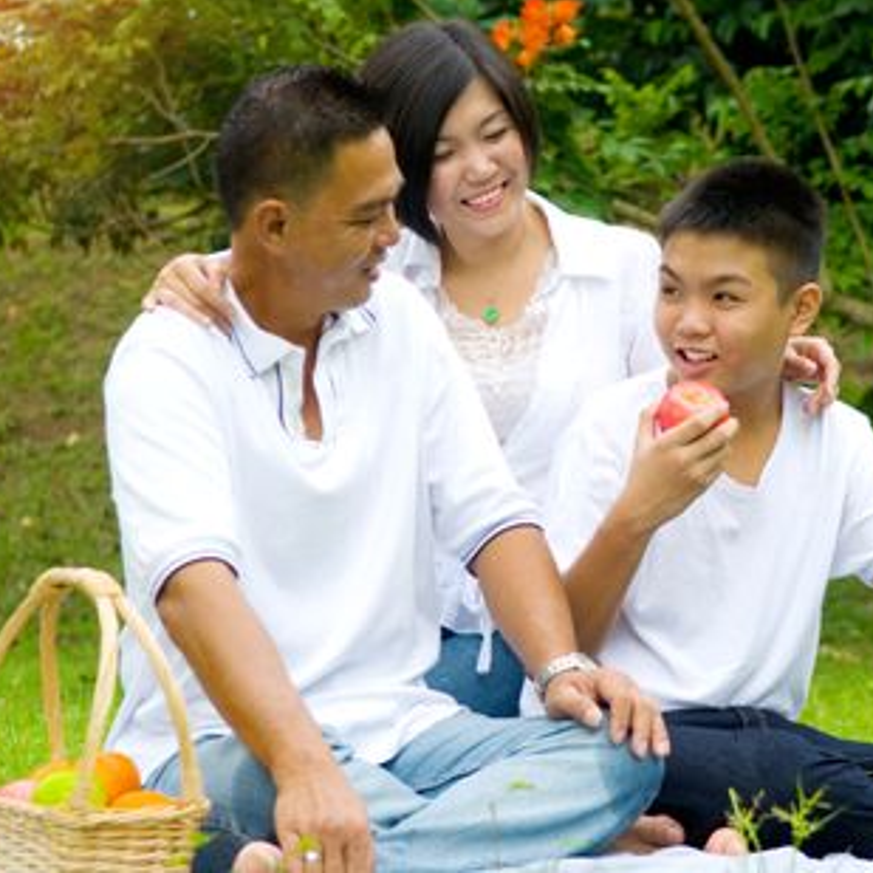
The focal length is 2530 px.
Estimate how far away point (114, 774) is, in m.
3.891
